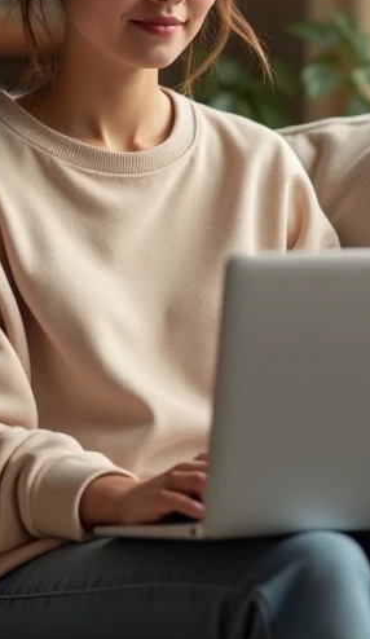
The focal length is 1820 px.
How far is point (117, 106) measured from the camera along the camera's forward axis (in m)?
1.94

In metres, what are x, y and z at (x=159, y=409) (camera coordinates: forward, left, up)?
(1.79, 0.02, -0.09)

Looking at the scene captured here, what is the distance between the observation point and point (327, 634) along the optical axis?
1.42m

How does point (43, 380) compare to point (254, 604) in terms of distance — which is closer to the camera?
point (254, 604)

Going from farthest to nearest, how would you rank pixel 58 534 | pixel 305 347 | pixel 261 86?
pixel 261 86 → pixel 58 534 → pixel 305 347

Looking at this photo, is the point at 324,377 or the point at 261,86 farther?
the point at 261,86

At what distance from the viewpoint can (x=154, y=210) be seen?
1.91m

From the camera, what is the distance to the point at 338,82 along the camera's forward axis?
419 centimetres

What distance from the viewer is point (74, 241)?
1.84 metres

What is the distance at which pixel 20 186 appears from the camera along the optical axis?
1.84m

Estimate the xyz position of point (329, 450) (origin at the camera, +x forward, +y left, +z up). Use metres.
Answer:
(1.42, -0.11, -0.10)

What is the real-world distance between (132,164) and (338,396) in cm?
59

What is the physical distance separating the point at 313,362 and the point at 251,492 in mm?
123

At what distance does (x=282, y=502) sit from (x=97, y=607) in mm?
234

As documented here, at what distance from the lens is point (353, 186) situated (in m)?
2.08

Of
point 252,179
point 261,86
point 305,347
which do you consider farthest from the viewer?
point 261,86

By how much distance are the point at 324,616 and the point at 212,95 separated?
311cm

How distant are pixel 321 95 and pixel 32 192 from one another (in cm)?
247

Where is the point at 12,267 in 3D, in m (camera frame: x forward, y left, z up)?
(1.80, 0.17, 0.05)

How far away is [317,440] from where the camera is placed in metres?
1.41

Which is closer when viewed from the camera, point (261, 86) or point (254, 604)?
point (254, 604)

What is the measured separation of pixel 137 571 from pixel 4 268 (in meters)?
0.38

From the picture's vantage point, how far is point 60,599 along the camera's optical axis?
5.34ft
